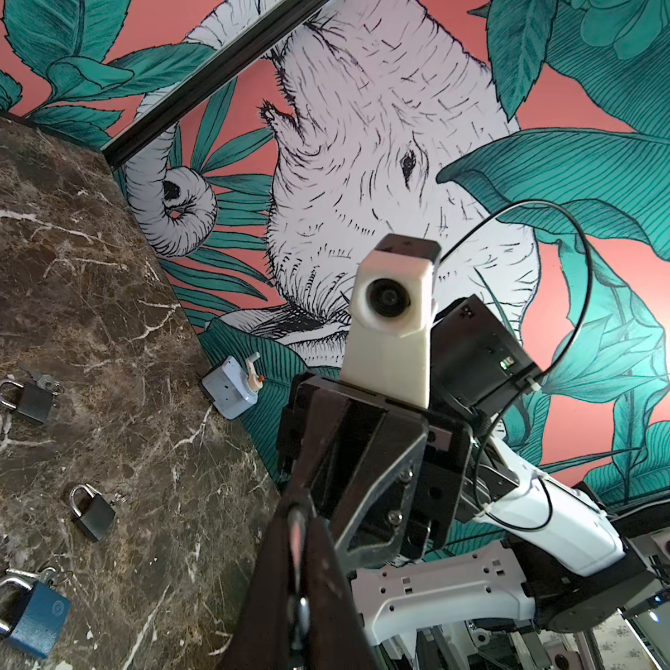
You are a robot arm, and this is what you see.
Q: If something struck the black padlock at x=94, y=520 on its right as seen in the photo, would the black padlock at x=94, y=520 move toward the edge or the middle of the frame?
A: The edge
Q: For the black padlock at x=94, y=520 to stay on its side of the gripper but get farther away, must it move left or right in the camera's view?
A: Left
